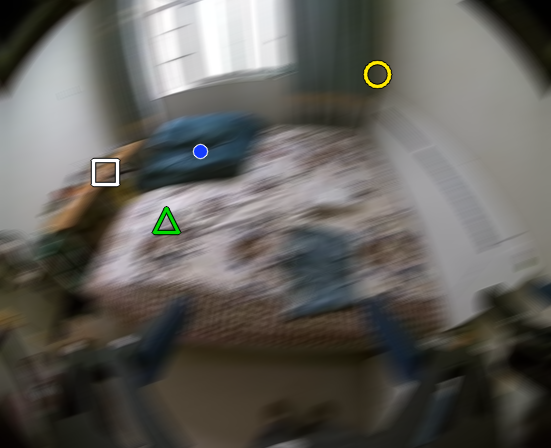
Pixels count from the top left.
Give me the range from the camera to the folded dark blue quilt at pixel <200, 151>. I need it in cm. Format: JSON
{"value_cm": 131.9}
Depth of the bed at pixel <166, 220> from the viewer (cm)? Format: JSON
{"value_cm": 104.1}
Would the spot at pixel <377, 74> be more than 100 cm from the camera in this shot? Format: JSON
{"value": true}
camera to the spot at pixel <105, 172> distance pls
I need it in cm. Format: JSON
{"value_cm": 133.6}
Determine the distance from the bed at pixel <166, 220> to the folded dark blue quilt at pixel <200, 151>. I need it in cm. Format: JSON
{"value_cm": 58.0}
